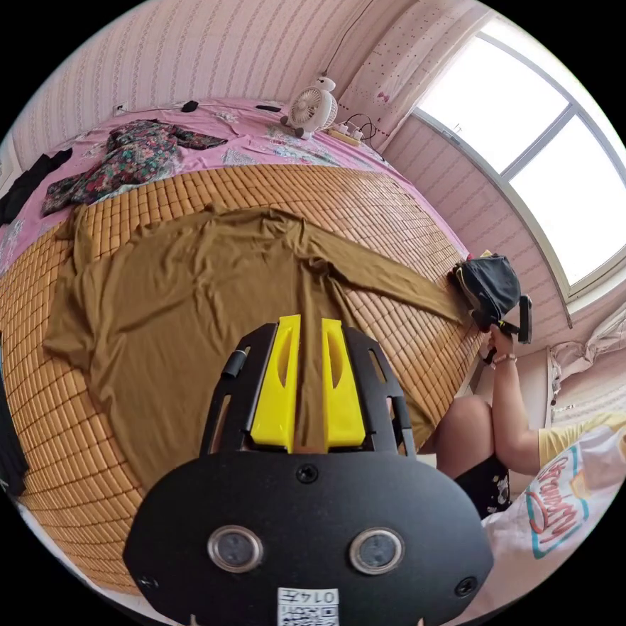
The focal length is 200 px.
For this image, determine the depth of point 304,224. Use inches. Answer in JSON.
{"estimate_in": 16.2}
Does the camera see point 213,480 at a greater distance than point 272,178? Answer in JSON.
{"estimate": false}
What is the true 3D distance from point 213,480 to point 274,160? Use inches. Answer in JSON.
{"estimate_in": 27.9}
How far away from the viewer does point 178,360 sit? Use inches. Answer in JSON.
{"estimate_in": 8.8}
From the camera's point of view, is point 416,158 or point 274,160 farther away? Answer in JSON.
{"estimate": "point 416,158"}
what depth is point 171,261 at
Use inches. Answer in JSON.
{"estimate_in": 10.7}
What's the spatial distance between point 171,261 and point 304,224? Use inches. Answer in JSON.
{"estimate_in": 10.9}
